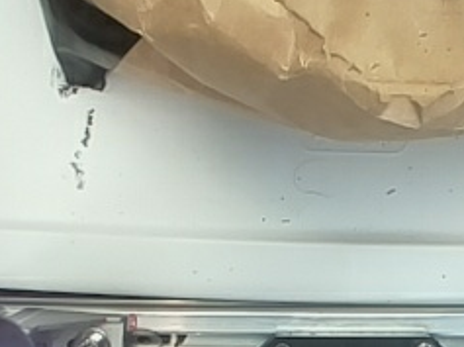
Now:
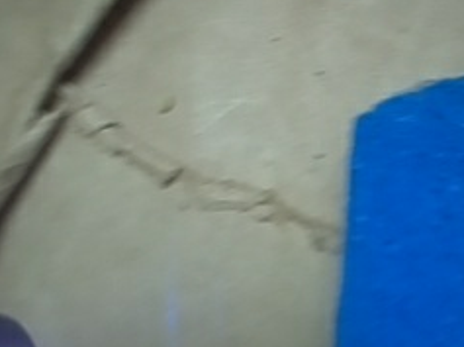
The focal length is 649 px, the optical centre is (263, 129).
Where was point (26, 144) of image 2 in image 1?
out of view
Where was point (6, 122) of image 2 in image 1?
out of view
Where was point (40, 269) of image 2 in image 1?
out of view
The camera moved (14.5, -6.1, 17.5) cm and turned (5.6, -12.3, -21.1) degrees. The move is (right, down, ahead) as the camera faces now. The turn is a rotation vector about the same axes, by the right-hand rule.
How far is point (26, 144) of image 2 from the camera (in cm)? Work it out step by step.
Match in image 1: out of view, so can't triangulate
Depth: about 11.8 cm
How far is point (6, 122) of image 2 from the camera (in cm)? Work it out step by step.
Match in image 1: out of view, so can't triangulate
Depth: about 11.9 cm
